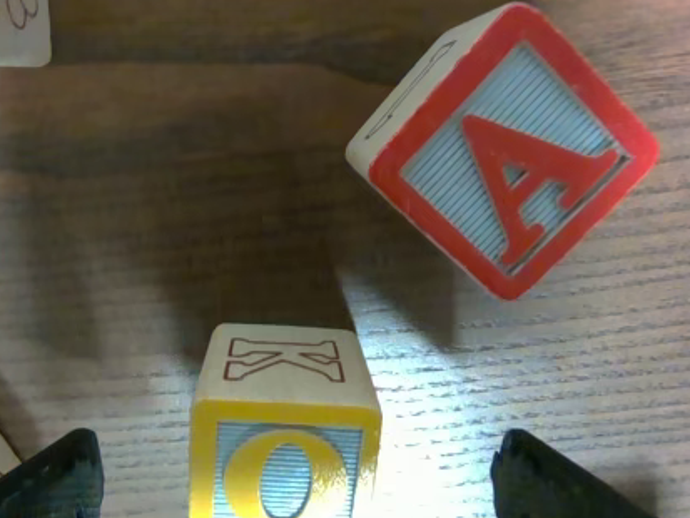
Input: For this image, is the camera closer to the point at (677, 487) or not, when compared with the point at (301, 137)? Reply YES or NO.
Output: NO.
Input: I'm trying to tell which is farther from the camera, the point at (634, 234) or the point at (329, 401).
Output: point at (634, 234)
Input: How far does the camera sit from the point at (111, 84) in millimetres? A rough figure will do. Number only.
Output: 94
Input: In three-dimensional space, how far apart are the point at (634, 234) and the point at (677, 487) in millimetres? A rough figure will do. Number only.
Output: 63
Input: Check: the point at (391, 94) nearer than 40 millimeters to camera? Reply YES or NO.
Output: NO.
